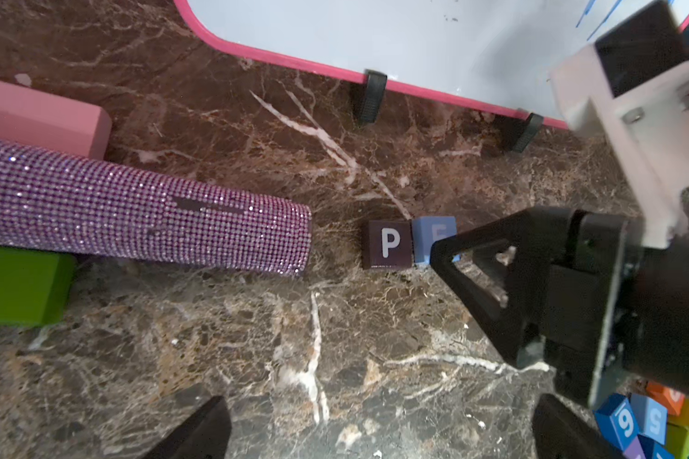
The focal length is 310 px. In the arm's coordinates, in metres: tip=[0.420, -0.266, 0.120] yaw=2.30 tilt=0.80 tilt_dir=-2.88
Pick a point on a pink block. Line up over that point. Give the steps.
Pink block: at (22, 116)
Spot straight below the gripper: (310, 364)
Gap right in the image ≈ -0.136 m
Gap up in the image ≈ 0.107 m
Image right, in the arm's axes = (cos(yaw), sin(yaw)) = (cos(2.30), sin(2.30)) = (-0.666, 0.746)
Image up, in the arm's axes = (-sin(yaw), cos(yaw)) = (-0.746, -0.666)
Move = gap right × image right + gap up × image up = -0.136 × (-0.666, 0.746) + 0.107 × (-0.746, -0.666) = (0.011, -0.173) m
Target = tip + move = (0.420, -0.266) + (0.011, -0.173) = (0.431, -0.439) m
Distance to move = √(0.011² + (-0.173)²) = 0.173 m
Lined up already (within 0.02 m)? 0.173 ≥ 0.02, so no
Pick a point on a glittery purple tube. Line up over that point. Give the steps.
Glittery purple tube: at (127, 221)
Spot straight below the gripper: (310, 364)
Gap right in the image ≈ -0.086 m
Gap up in the image ≈ 0.062 m
Image right, in the arm's axes = (cos(yaw), sin(yaw)) = (cos(2.30), sin(2.30)) = (-0.666, 0.746)
Image up, in the arm's axes = (-sin(yaw), cos(yaw)) = (-0.746, -0.666)
Move = gap right × image right + gap up × image up = -0.086 × (-0.666, 0.746) + 0.062 × (-0.746, -0.666) = (0.011, -0.105) m
Target = tip + move = (0.420, -0.266) + (0.011, -0.105) = (0.431, -0.371) m
Distance to move = √(0.011² + (-0.105)²) = 0.106 m
Lined up already (within 0.02 m)? 0.106 ≥ 0.02, so no
